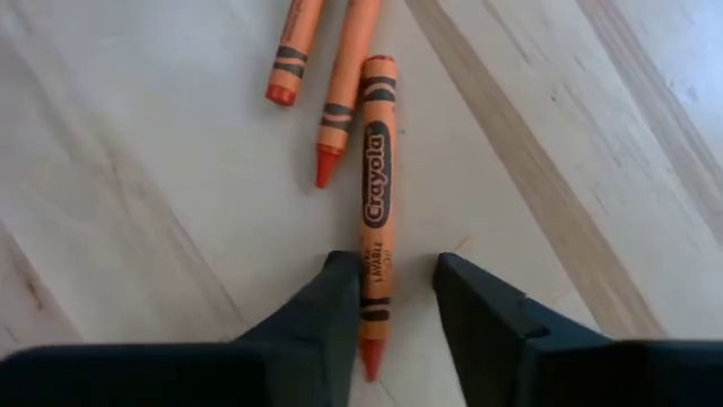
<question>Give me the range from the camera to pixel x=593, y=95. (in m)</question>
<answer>Depth: 0.102 m.</answer>
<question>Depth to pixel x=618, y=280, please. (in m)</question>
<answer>It's about 0.105 m away.</answer>
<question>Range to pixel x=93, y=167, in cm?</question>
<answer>Maybe 10.2 cm.</answer>
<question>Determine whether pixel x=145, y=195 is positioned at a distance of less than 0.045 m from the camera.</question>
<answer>no</answer>
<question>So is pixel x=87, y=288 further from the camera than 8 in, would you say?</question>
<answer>no</answer>
